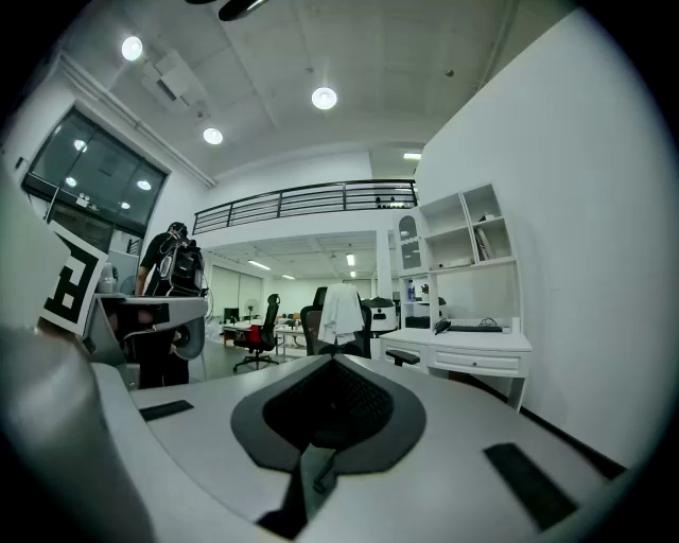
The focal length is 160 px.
Between the chair at pixel 362,345 and the point at 211,226, the one that lies farther from the camera is the point at 211,226.
In this photo, of the point at 417,285 and the point at 360,157, the more distant one is the point at 360,157.
Looking through the camera, the point at 247,336 is about 194 cm away.
The point at 401,265 sits 152 cm from the camera.
The estimated depth of the point at 234,142 from the camera is 318 cm.
The estimated depth of the point at 241,211 from the camera is 356 cm.
